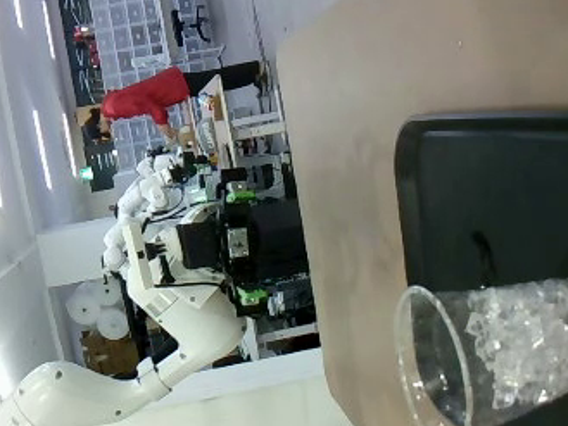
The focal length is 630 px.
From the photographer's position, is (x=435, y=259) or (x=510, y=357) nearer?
(x=510, y=357)

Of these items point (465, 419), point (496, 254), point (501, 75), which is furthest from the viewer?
point (496, 254)

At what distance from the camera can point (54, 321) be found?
5619mm

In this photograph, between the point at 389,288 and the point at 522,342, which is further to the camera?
the point at 389,288

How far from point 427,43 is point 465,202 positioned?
0.130 meters

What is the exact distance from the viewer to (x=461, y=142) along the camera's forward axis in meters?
0.456

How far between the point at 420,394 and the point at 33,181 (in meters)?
5.924

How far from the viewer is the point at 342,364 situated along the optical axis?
0.900 m

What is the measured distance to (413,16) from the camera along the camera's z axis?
0.493 m

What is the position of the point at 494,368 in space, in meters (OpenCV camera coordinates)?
(0.104, 0.073, 0.285)

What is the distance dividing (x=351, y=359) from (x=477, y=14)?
1.885 feet

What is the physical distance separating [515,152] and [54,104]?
669.2 centimetres

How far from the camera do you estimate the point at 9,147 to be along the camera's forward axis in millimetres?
5029

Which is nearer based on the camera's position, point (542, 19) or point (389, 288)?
point (542, 19)

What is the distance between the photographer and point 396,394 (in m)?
0.696

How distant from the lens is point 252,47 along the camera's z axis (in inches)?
195.91

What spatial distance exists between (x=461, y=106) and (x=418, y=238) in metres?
0.156

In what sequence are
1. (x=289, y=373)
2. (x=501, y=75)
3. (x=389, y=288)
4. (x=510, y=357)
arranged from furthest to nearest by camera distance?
(x=289, y=373)
(x=389, y=288)
(x=501, y=75)
(x=510, y=357)

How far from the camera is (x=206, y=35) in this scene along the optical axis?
251.90 inches

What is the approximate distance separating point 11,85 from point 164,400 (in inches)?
174.42

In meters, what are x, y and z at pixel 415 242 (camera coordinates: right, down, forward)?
(0.123, 0.026, 0.568)

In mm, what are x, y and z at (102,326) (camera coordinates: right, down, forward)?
(-1655, 1036, 5429)

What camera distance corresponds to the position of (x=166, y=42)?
20.411ft
